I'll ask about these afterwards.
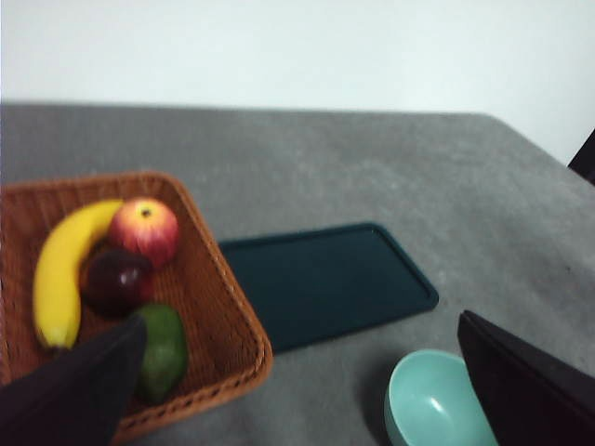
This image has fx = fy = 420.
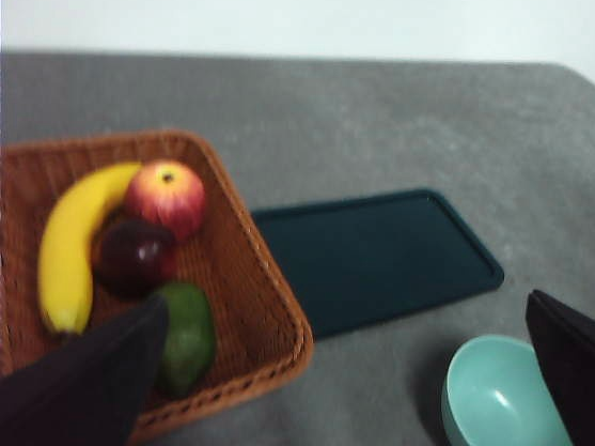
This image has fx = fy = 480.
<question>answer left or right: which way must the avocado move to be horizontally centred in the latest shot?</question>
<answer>right</answer>
